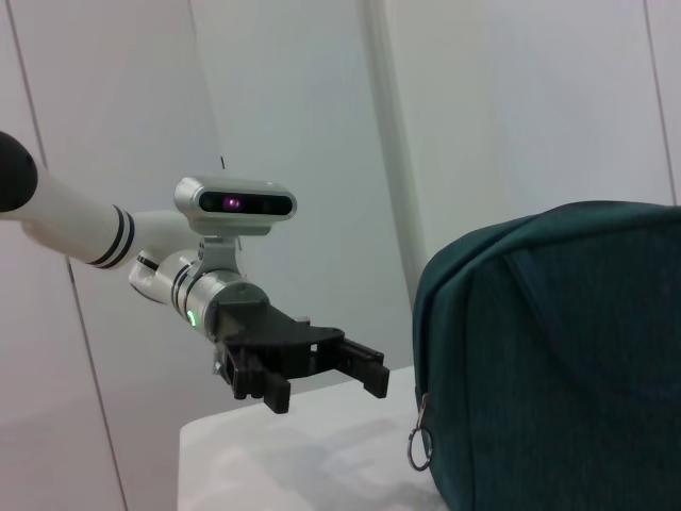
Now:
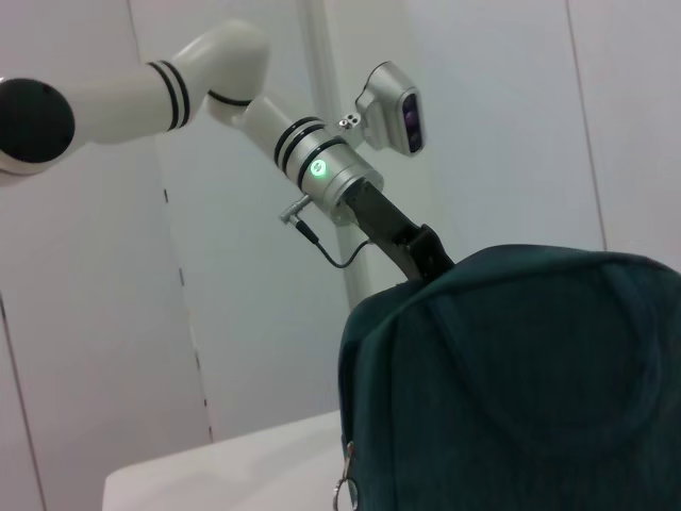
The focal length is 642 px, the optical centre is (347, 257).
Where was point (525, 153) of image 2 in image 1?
[593, 112]
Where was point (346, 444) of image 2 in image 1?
[420, 395]
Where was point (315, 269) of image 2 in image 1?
[370, 234]
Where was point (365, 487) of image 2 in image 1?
[439, 436]
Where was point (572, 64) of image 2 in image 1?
[646, 18]
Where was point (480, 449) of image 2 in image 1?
[556, 402]
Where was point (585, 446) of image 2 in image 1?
[665, 400]
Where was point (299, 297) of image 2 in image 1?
[354, 262]
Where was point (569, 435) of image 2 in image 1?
[648, 390]
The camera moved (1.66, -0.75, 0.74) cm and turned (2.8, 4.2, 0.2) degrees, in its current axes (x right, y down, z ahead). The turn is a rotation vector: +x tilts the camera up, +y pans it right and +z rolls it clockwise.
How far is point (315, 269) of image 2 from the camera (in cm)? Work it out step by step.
In image 1: (370, 234)
Lens distortion: small
Without the rotation = (370, 234) rotated by (-2.8, -4.2, -0.2) degrees = (323, 265)
Parallax in x = 323 - 315 = 8 px, too small to triangulate
Estimated depth: about 137.3 cm
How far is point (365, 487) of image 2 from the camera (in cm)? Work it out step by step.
In image 1: (439, 436)
Lens distortion: small
Without the rotation = (439, 436) rotated by (-2.8, -4.2, -0.2) degrees = (393, 469)
Parallax in x = 393 - 365 = 28 px
Pixels from centre = 393 - 347 = 46 px
Depth = (focal length * move right - pixels from centre * move ahead) / parallax = (642 * 1.66 - 46 * 0.74) / 28 = (1065.72 - 34.04) / 28 = 1031.68 / 28 = 36.8 cm
